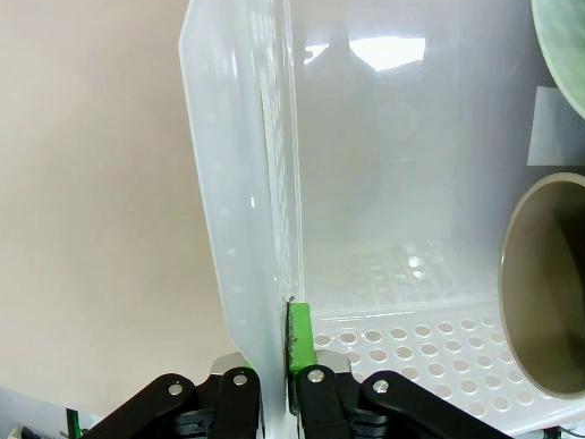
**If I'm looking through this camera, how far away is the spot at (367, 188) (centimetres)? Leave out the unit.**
19.6

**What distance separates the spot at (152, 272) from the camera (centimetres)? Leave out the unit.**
23.7

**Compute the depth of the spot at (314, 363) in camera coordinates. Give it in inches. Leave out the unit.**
4.4

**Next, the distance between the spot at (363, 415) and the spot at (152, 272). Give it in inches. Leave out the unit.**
6.9

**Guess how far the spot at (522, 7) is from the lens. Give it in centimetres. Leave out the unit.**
14.5

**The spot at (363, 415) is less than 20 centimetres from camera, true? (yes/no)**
Yes.

